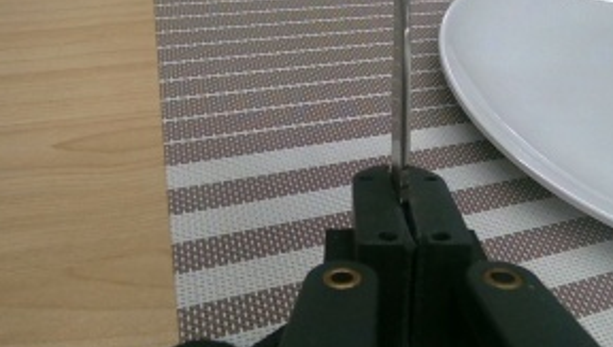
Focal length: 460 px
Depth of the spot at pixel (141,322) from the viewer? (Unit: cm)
Its depth is about 13.3 centimeters.
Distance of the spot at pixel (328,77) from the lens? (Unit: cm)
I'd say 21.1 centimeters.
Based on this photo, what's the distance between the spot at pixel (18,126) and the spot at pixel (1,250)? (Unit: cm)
roughly 5.6 centimeters
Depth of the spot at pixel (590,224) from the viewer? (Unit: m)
0.160 meters from the camera.
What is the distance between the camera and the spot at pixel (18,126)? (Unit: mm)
Depth: 183 millimeters.
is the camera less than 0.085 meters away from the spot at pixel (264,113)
No
